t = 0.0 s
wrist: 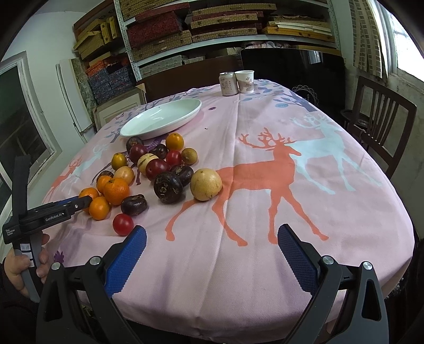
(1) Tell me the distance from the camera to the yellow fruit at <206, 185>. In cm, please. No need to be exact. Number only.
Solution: 20
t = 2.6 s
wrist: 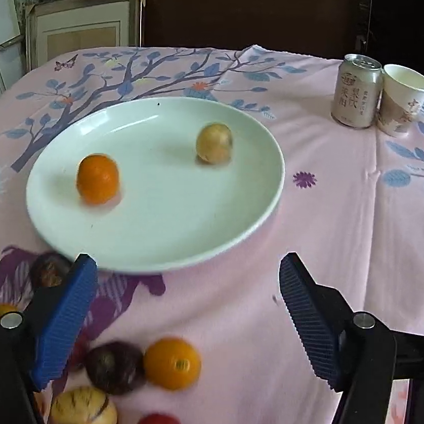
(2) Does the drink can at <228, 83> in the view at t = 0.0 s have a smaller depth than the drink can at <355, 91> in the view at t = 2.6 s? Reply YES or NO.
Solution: NO
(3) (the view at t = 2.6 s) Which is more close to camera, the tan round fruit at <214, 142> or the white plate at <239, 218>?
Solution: white plate
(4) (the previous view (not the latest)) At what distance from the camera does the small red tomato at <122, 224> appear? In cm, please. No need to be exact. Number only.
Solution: 18
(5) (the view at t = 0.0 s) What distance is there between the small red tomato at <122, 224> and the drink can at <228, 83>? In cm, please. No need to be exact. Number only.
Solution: 56
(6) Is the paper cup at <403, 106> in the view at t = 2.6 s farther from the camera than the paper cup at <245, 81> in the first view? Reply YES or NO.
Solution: NO
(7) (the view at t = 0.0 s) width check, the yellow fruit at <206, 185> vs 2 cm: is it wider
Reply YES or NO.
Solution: YES
